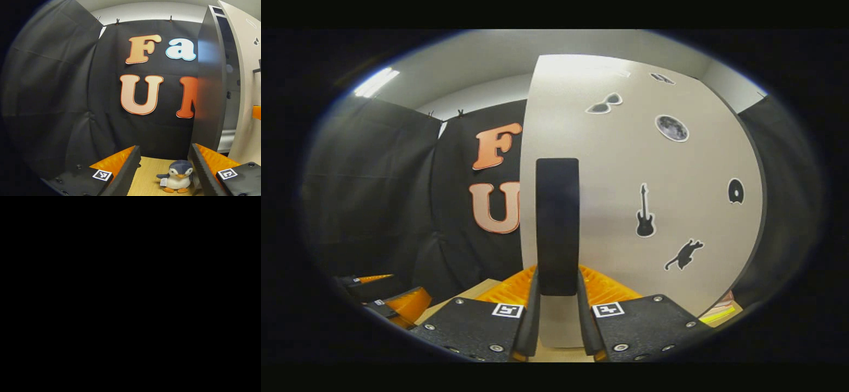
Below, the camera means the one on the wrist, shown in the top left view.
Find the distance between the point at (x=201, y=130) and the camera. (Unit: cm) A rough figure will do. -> About 36 cm from the camera.
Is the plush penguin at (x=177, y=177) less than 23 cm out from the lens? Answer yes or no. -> no
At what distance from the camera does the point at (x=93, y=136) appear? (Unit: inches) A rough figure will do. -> Maybe 33 in.
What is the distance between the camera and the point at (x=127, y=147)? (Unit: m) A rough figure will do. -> It's 0.79 m away.
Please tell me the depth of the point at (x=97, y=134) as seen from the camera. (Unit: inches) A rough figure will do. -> 33 in.
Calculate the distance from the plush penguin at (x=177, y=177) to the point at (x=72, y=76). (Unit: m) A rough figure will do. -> Roughly 0.89 m.
